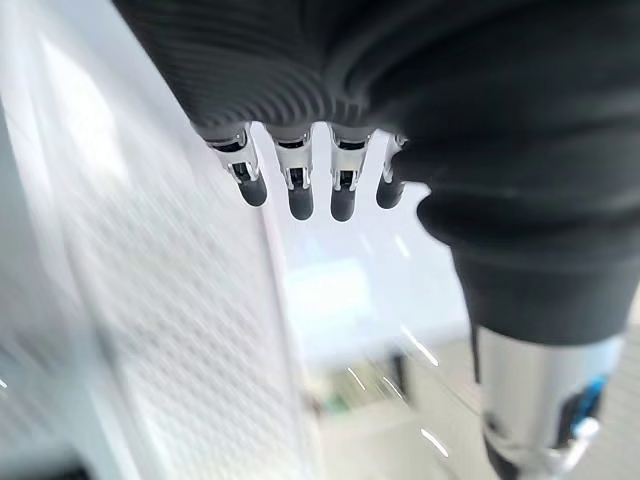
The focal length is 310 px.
Prompt: The spot at <282, 456> and the spot at <203, 260>: distance (millimetres)? Tell me briefly.
Response: My estimate is 236mm.

Prompt: Where along the depth axis is the spot at <282, 456>, counting from the camera (millimetres)? Tell me briefly.
Response: The camera is 341mm from the spot at <282, 456>.

Prompt: What's the range from the camera to the spot at <65, 18> (millimetres)? Tell me briefly.
Response: It's 243mm away.

Prompt: the depth at the spot at <233, 291> (millimetres)? Tell me briefly.
Response: The camera is 269mm from the spot at <233, 291>.

Prompt: In this image, is the spot at <522, 388> over 100mm away from the camera?
Response: no

Prompt: Please estimate how far the spot at <65, 18> lies from the spot at <16, 263>. (in millimetres) Tell me briefly.
Response: About 195mm, straight-line.

Prompt: Based on this photo, what's the distance between the spot at <522, 388> and the spot at <233, 291> (millimetres)? Tell me briefly.
Response: Close to 236mm.

